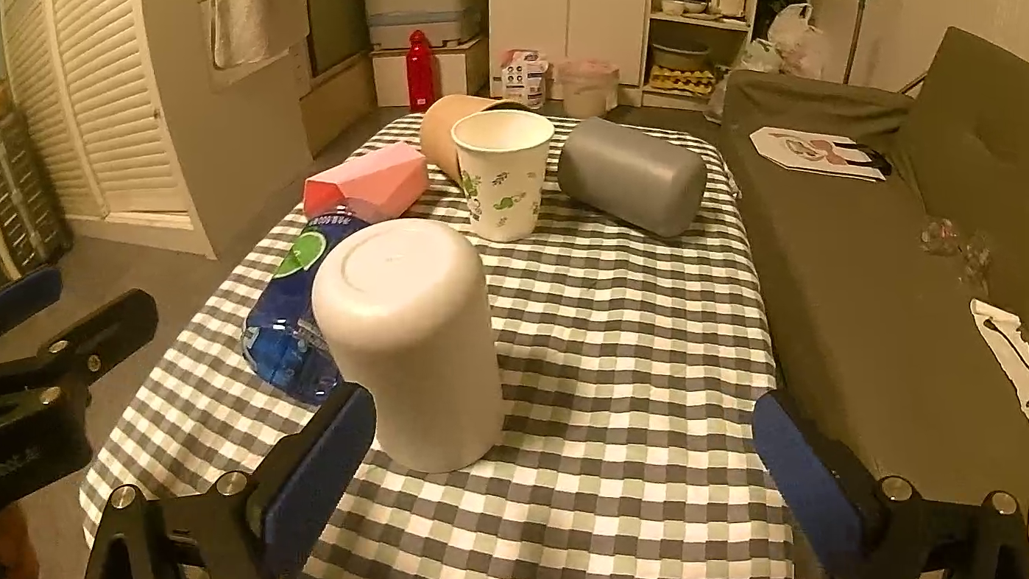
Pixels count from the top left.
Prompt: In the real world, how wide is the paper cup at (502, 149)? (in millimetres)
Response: roughly 59 millimetres

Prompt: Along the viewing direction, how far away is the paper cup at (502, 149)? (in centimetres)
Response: The depth is 28.6 centimetres.

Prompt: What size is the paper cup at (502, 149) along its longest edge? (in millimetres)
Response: I'd say 98 millimetres.

